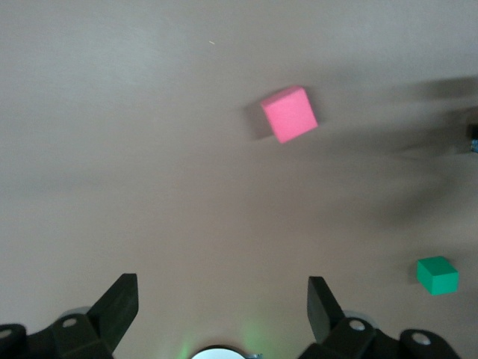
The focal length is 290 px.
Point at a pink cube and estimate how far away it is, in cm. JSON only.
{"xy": [287, 110], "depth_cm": 41.0}
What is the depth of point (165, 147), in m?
0.485
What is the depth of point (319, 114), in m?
0.472
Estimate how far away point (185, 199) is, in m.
0.523
